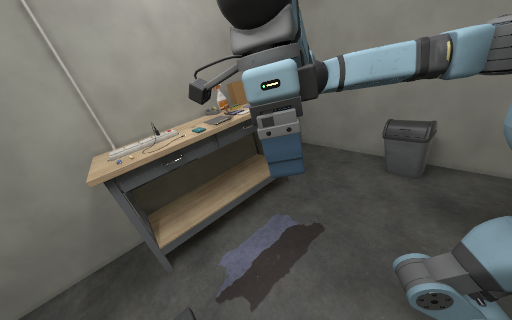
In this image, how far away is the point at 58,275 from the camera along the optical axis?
144.6 centimetres

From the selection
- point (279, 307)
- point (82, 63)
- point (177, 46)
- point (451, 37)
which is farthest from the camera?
point (177, 46)

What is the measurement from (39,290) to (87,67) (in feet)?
5.476

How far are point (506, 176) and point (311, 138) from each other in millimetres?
1755

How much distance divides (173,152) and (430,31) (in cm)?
203.5

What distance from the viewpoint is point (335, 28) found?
1.856 m

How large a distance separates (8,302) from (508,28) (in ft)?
8.900

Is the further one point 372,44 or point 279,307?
point 372,44

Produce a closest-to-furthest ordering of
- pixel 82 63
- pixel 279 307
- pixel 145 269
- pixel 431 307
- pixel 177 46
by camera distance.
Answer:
pixel 431 307 → pixel 279 307 → pixel 82 63 → pixel 145 269 → pixel 177 46

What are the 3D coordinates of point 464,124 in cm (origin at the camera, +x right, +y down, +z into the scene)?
(162.2, -27.6, 146.7)

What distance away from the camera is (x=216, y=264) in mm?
1367

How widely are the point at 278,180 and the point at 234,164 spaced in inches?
21.44

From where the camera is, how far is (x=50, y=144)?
1.274 metres

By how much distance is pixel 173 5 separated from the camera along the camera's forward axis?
5.013ft

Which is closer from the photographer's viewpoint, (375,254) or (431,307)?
(431,307)

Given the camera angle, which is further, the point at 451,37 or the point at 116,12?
the point at 116,12

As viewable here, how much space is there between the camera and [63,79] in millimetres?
1247

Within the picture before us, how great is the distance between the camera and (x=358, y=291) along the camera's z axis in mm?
1010

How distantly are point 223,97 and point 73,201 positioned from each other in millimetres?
1445

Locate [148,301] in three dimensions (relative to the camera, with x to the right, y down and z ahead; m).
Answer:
(-0.709, 0.934, 1.244)

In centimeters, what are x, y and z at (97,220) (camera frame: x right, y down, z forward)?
(-128.1, 48.9, 152.3)

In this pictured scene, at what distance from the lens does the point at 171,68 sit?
1614 millimetres

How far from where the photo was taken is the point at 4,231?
4.038 ft
